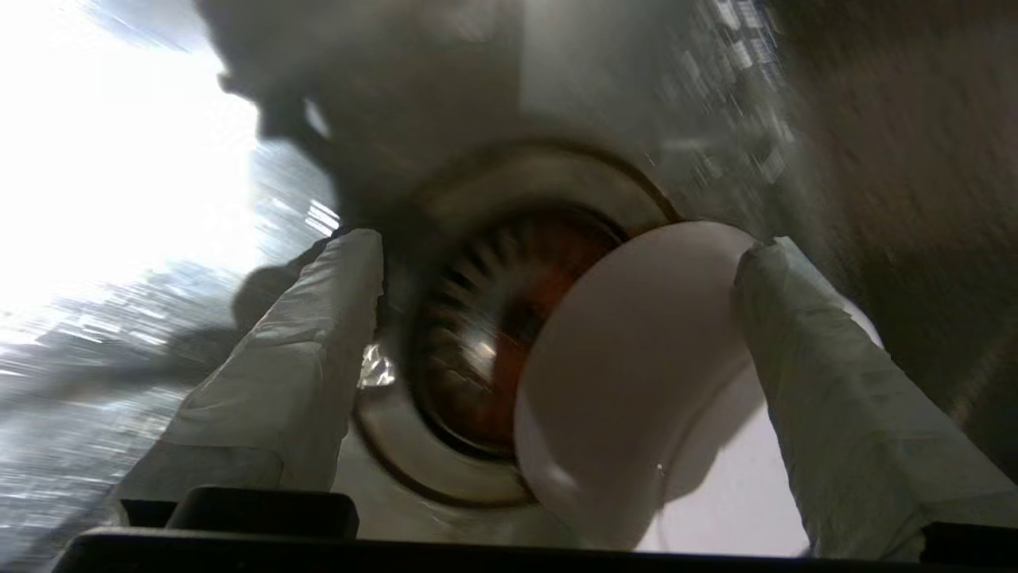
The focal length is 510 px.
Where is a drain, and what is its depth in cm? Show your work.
Position in the image: (514, 269)
Endpoints: (438, 435), (554, 209)
Size in the image = √((554 − 438)² + (435 − 209)²) = 254 px
Actual size ≈ 7.9 cm
Depth = focal length × actual size ÷ size in the image = 510 × 7.9 ÷ 254 = 15.9 cm
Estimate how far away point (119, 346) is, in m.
0.117
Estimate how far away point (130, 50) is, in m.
0.102
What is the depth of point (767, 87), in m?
0.172
